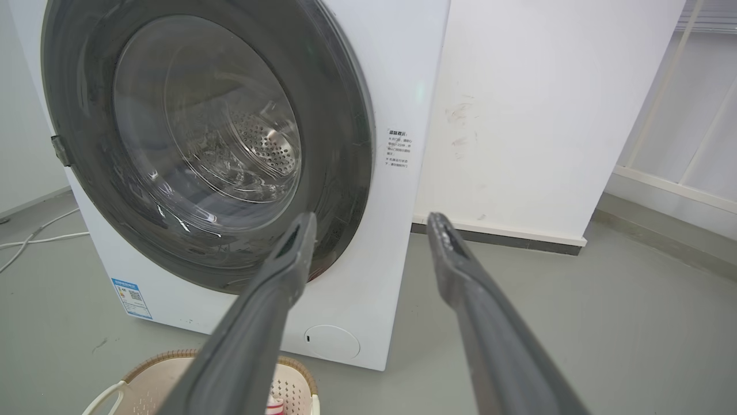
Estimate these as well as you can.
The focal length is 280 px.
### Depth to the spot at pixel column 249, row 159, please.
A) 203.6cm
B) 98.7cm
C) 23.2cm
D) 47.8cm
D

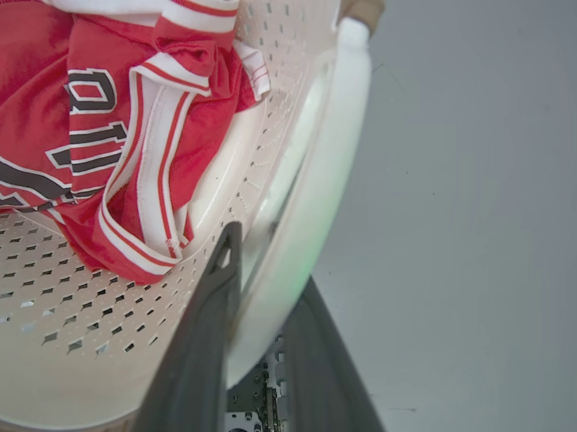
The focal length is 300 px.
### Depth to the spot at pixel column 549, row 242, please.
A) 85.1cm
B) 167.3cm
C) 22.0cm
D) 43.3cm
D

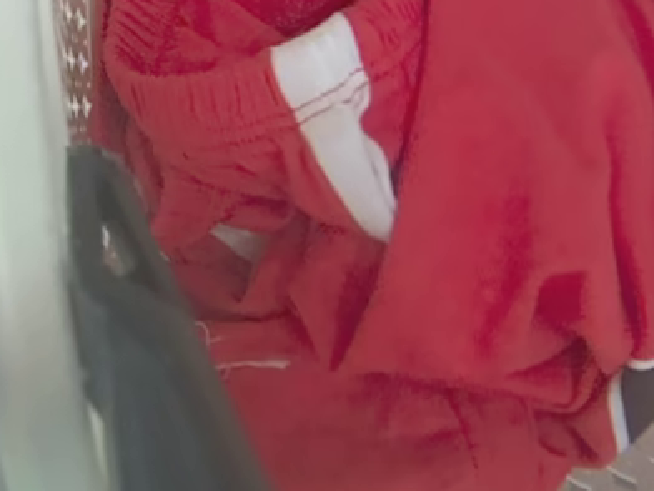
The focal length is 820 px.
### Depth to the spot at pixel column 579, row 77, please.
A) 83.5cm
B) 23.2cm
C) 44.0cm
B

